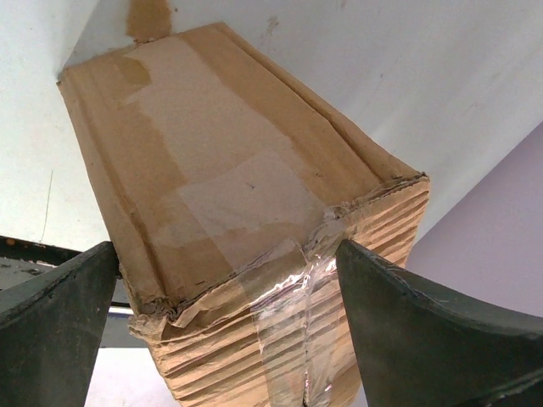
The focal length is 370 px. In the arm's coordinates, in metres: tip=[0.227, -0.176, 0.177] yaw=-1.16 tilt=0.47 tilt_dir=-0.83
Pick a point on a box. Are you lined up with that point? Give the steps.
Box: at (240, 177)
Spot straight below the gripper: (225, 247)
Gap right in the image ≈ 0.017 m
Gap up in the image ≈ 0.016 m
Image right, in the arm's axes = (cos(yaw), sin(yaw)) = (cos(-1.16), sin(-1.16)) = (0.399, -0.917)
Image up, in the arm's axes = (-sin(yaw), cos(yaw)) = (0.917, 0.399)
Move = gap right × image right + gap up × image up = 0.017 × (0.399, -0.917) + 0.016 × (0.917, 0.399) = (0.021, -0.009) m
Goal = tip + move = (0.227, -0.176) + (0.021, -0.009) = (0.248, -0.185) m
Distance to move = √(0.021² + (-0.009)²) = 0.023 m
Lined up (within 0.02 m)? 0.023 ≥ 0.02, so no
